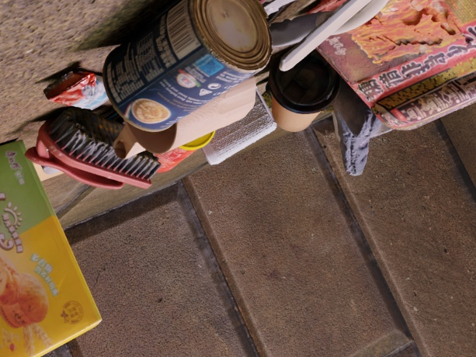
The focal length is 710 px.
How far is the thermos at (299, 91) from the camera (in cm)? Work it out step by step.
Edge pixels: (285, 51), (285, 130)
Real size parallel to the image plane ≈ 10.8 cm
Apparent size = 130 - 51 = 79 px
Depth = focal length * real size / apparent size = 710 * 10.8 / 79 = 97.1 cm
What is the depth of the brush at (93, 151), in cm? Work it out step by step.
Edge pixels: (40, 127), (155, 174)
Real size parallel to the image plane ≈ 12.9 cm
Apparent size = sqrt((155 - 40)^2 + (174 - 127)^2) = 124 px
Depth = focal length * real size / apparent size = 710 * 12.9 / 124 = 73.9 cm
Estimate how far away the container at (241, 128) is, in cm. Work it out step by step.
Edge pixels: (266, 104), (210, 164)
Real size parallel to the image plane ≈ 12.4 cm
Apparent size = sqrt((266 - 210)^2 + (164 - 104)^2) = 82 px
Depth = focal length * real size / apparent size = 710 * 12.4 / 82 = 107.4 cm
